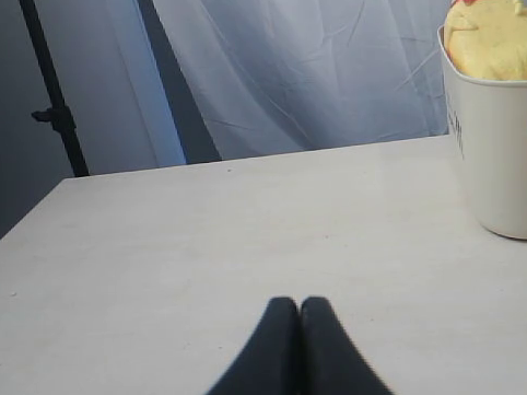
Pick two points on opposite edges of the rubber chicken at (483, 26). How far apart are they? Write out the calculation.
Real size ≈ 7.9 cm
Opposite edges: (448, 53), (519, 0)
Apparent size = √((519 − 448)² + (53 − 0)²) = 89 px
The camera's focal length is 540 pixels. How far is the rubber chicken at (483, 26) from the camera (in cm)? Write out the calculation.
Depth = focal length × real size / apparent size = 540 × 7.9 / 89 = 47.9 cm
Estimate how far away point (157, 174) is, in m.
0.72
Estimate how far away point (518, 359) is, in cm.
35.3
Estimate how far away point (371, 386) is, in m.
0.08
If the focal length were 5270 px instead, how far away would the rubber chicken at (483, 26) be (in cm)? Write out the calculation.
Depth = focal length × real size / apparent size = 5270 × 7.9 / 89 = 467.8 cm
